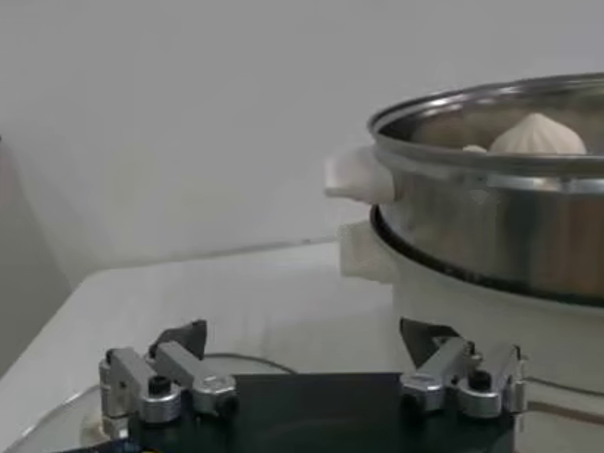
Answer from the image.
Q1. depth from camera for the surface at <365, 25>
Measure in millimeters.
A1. I'd say 613 mm.

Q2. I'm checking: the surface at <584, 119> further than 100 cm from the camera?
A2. No

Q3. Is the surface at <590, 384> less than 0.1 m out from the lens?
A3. No

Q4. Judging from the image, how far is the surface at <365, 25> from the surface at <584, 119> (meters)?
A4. It's about 0.298 m.

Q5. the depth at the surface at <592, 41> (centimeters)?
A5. Looks like 62.5 cm.

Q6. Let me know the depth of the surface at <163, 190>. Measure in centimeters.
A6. Around 68.8 cm.

